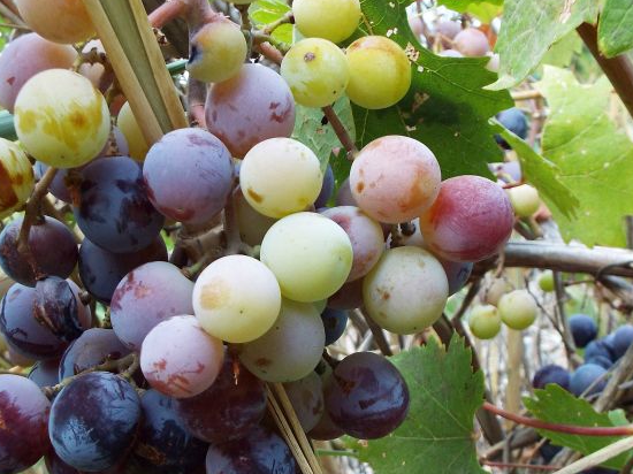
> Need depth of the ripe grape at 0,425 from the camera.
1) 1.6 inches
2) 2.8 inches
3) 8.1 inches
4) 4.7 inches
3
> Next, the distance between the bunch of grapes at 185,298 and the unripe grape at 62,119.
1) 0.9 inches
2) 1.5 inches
2
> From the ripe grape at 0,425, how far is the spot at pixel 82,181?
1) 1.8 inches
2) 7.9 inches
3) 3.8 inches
1
